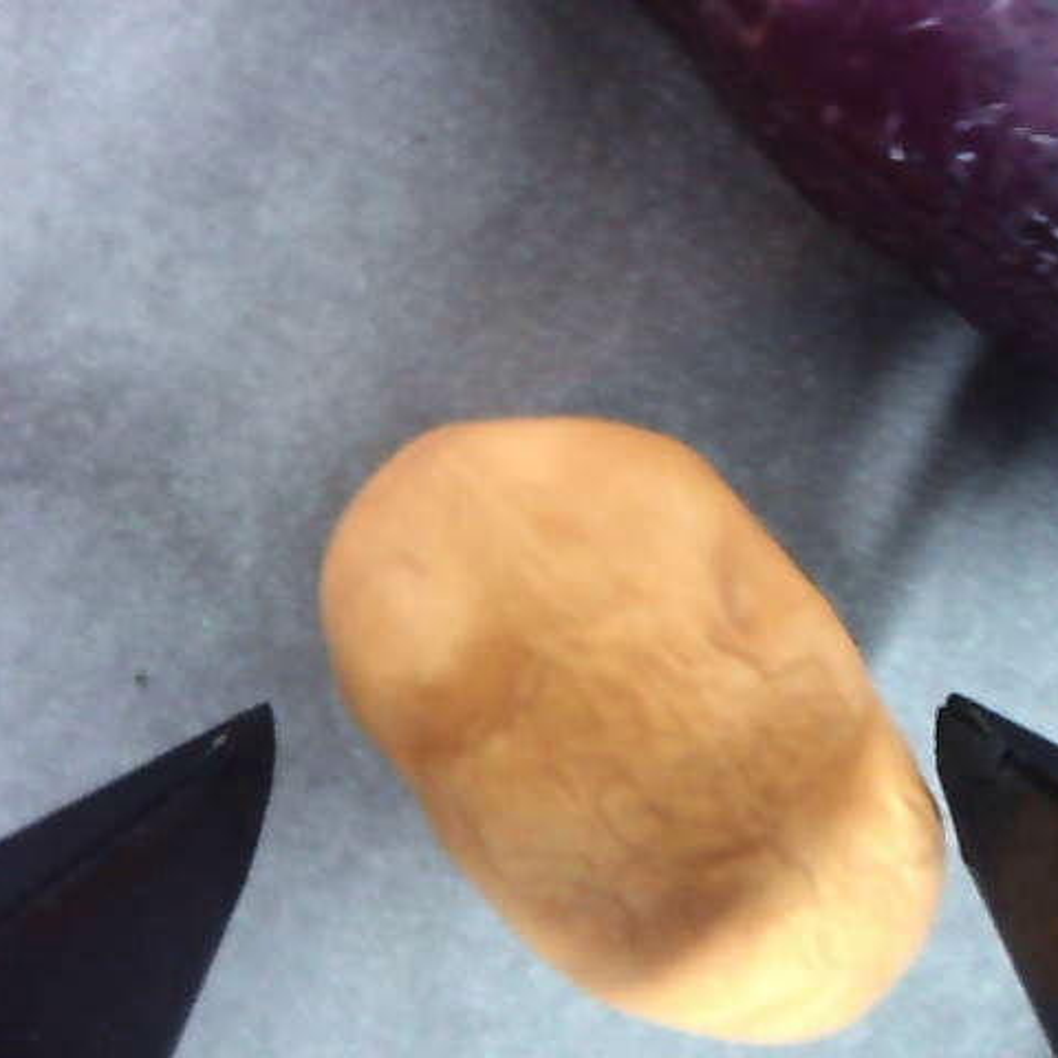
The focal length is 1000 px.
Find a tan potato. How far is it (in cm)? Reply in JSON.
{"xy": [638, 728], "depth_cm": 10.8}
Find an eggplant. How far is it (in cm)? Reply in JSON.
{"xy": [970, 133], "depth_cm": 13.0}
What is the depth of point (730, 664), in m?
0.111
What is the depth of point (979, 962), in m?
0.207
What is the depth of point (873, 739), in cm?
12.1
